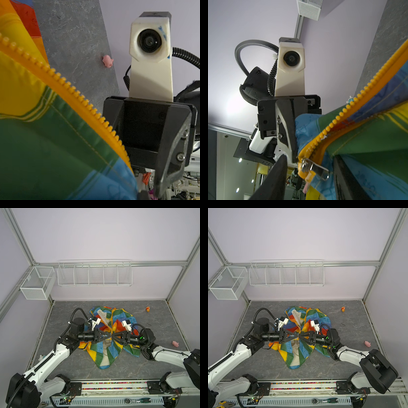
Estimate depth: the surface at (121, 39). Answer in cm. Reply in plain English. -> The surface at (121, 39) is at a depth of 67.4 cm.
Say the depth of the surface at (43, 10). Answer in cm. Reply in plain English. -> The range from the camera to the surface at (43, 10) is 40.2 cm.
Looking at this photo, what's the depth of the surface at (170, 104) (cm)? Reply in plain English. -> Seen from the camera, the surface at (170, 104) lies at a depth of 13.7 cm.
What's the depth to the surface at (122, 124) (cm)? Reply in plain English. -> The distance from the camera to the surface at (122, 124) comes out to 15.9 cm.
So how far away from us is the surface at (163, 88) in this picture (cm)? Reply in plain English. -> From where the picture was taken, the surface at (163, 88) is about 14.8 cm away.
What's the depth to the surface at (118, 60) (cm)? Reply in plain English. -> Measured from the camera, the surface at (118, 60) is 69.6 cm away.
